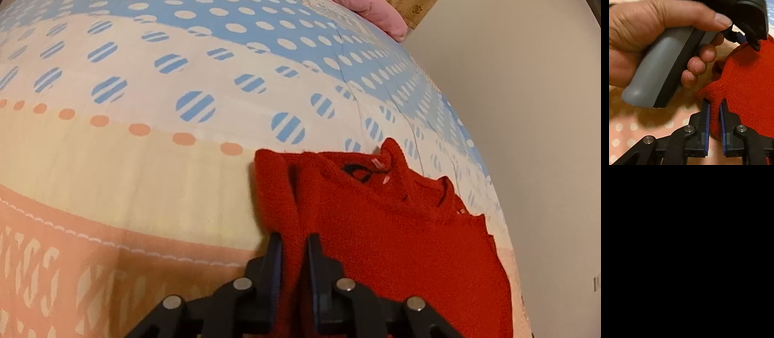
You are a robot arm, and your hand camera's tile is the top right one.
The camera's distance to the spot at [770, 122] is greater than its distance to the spot at [754, 132] by 0.056 m.
The depth of the spot at [610, 69] is 0.091 m.
The distance from the camera to the spot at [691, 138] is 0.078 m.
Along the camera's viewing axis, the spot at [670, 13] is 0.088 m out.
As far as I can tell, the spot at [744, 6] is 0.097 m from the camera.
In this image, the depth of the spot at [669, 40] is roughly 0.102 m.
The distance from the spot at [610, 69] to the spot at [669, 40] is 0.054 m.
